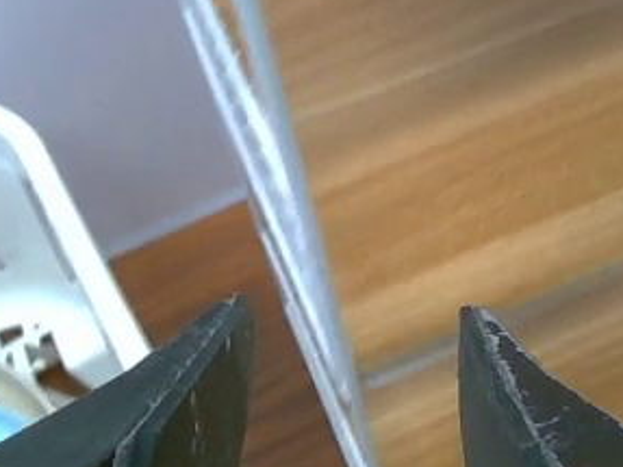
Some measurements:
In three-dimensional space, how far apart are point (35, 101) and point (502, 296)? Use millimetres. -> 345 millimetres.
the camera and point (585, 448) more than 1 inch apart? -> Yes.
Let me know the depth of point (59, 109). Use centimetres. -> 50.4 centimetres.
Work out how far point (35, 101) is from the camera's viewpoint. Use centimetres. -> 49.4 centimetres.
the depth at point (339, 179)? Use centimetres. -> 27.1 centimetres.
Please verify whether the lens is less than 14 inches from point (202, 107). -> No.
